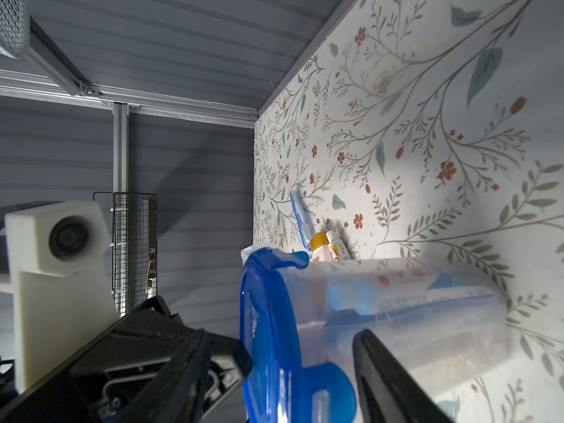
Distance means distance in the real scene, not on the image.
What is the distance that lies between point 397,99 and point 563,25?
0.106 m

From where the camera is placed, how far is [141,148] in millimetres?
691

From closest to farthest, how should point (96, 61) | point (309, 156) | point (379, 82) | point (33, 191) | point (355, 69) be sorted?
point (379, 82)
point (355, 69)
point (309, 156)
point (96, 61)
point (33, 191)

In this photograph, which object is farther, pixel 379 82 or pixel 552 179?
pixel 379 82

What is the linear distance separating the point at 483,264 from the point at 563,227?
43 millimetres

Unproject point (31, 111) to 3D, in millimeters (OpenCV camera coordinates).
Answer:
(-641, -238, 607)

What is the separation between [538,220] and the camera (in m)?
0.128

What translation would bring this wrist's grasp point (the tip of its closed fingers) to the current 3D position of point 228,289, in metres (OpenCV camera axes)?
(-0.178, 0.191, 0.695)

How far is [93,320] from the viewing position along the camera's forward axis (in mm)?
135

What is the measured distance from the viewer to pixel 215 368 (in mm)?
107

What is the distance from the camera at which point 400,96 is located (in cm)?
21.4

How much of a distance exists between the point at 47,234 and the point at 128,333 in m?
0.060

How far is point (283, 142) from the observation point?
49.8cm

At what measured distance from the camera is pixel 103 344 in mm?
121

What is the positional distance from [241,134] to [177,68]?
281 mm

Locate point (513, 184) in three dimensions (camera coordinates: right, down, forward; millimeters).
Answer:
(136, -15, 138)

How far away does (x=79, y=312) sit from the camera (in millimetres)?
129

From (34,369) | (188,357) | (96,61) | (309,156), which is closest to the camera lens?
(188,357)

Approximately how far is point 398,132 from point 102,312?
25.8 cm

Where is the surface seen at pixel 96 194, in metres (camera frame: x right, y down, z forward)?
(-0.498, -0.044, 0.642)

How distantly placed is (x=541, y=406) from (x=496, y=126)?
14.8cm

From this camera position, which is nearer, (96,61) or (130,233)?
(96,61)

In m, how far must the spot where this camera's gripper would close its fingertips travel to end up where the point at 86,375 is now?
0.091

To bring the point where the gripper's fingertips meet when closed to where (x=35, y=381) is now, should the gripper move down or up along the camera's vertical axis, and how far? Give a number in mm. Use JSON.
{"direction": "down", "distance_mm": 25}

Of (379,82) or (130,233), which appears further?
(130,233)

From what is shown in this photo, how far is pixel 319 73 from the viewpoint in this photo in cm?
35.2

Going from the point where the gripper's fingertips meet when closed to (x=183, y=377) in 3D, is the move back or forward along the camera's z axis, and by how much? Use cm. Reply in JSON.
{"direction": "back", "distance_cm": 2.1}
